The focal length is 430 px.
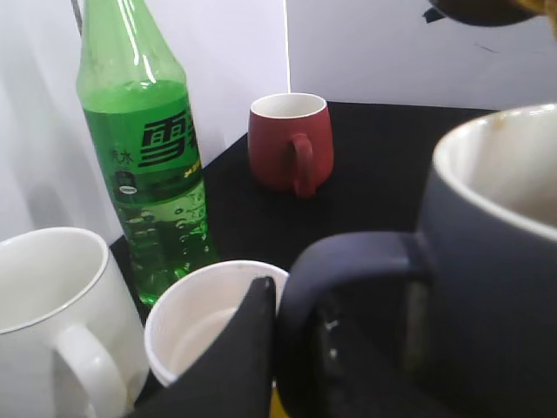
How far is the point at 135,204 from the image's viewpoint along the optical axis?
26.0 cm

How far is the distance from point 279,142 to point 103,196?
167 mm

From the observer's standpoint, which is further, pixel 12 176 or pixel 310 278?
pixel 12 176

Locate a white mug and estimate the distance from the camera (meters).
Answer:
(52, 323), 0.193 meters

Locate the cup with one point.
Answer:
[496,288]

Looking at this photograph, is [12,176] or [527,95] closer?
[12,176]

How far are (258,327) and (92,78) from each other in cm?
18.9

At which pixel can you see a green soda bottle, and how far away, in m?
(149, 174), 0.251 m

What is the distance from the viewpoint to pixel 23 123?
0.970 feet

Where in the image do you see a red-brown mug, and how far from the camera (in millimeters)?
[291,144], 410 millimeters

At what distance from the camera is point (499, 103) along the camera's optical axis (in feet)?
2.012

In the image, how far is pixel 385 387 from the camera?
0.070 m

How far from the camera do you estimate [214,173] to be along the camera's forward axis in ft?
1.580

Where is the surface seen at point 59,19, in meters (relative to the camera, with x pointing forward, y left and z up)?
(0.309, 0.157, 0.125)

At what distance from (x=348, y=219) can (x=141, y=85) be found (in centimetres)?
22.3

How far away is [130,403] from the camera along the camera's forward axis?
0.197 metres

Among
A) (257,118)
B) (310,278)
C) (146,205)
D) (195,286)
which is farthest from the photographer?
(257,118)

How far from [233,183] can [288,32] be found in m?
0.326

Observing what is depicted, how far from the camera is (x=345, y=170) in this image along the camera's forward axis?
473 mm

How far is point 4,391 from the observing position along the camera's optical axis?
0.639ft

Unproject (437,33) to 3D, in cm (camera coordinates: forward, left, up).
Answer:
(59.9, -22.0, 22.3)
